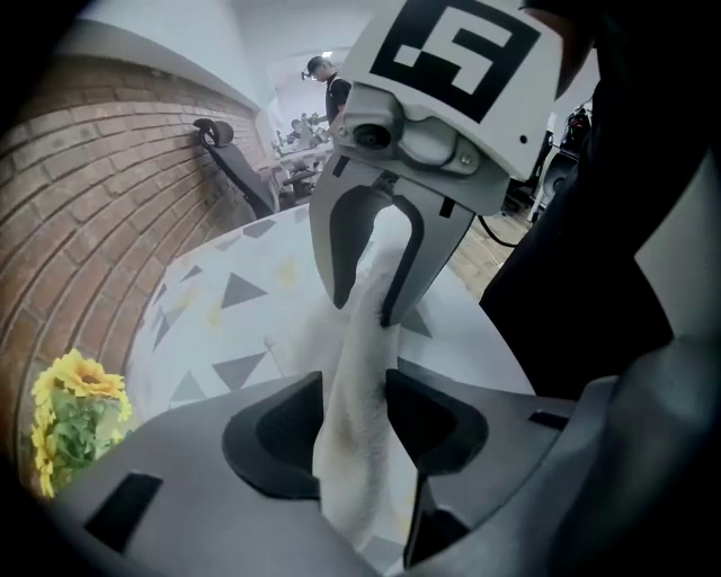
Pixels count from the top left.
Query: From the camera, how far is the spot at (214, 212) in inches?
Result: About 24.1 in from the camera.
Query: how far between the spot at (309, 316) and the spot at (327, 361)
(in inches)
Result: Roughly 2.3 in in a straight line.
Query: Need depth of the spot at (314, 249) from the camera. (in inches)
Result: Somewhere near 4.9 in.
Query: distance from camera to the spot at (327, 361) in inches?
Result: Estimated at 6.1 in.
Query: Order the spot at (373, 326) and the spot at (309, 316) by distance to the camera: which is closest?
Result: The spot at (373, 326) is closer to the camera.
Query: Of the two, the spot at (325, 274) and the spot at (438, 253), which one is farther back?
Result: That's the spot at (325, 274).
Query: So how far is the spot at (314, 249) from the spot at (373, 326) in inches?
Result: About 2.9 in apart.
